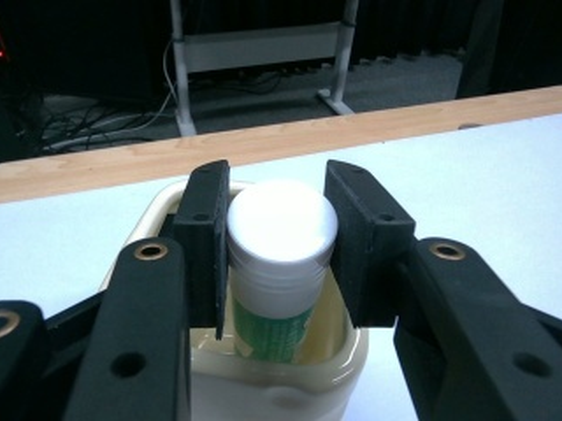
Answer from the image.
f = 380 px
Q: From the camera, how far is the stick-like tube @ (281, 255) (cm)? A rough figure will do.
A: The camera is 9cm from the stick-like tube @ (281, 255).
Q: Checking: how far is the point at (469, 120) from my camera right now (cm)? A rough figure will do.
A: 50cm from the camera.
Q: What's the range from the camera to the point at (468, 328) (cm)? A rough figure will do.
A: Estimated at 6cm.
